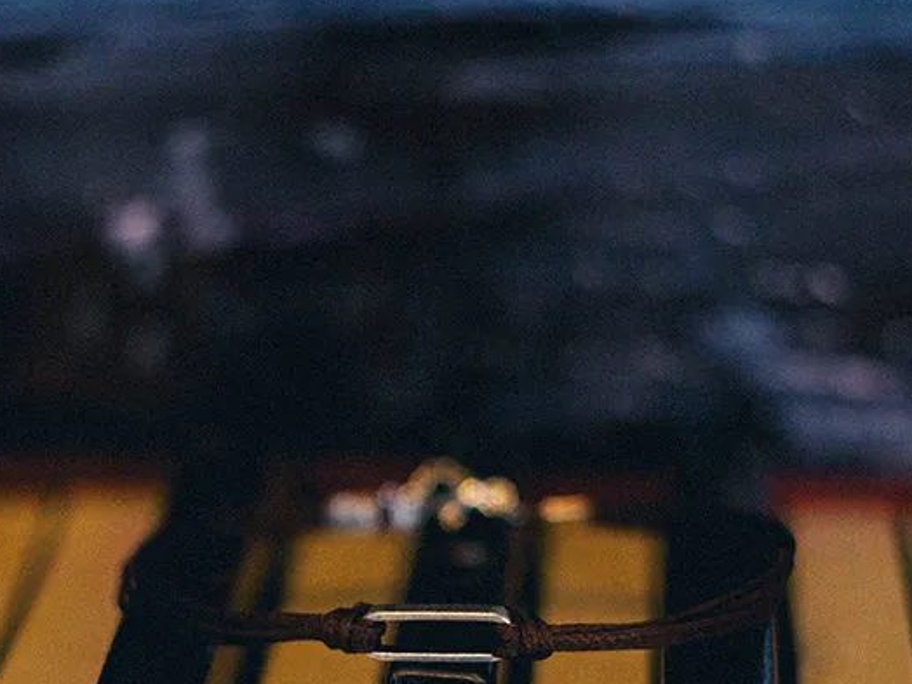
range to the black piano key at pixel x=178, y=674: 28.0 cm
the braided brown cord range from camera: 28.2 cm
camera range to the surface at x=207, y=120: 34.5 cm
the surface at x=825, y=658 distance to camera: 30.1 cm
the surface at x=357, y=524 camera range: 32.5 cm
